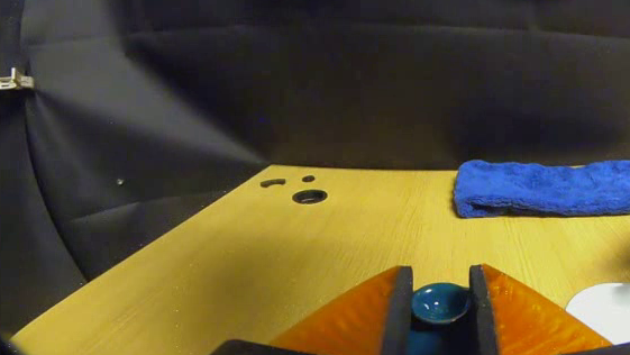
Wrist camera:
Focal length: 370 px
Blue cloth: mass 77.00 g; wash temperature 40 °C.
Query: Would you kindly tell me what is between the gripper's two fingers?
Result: A dark teal cup
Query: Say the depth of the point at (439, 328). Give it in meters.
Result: 0.115 meters.
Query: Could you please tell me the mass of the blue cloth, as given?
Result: 77.00 g
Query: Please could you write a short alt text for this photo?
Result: A gripper with orange fingers holds a teal cup above a wooden table with a folded blue cloth at the back.
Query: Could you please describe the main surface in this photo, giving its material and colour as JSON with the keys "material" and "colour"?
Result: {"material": "wood", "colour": "light yellowish brown"}
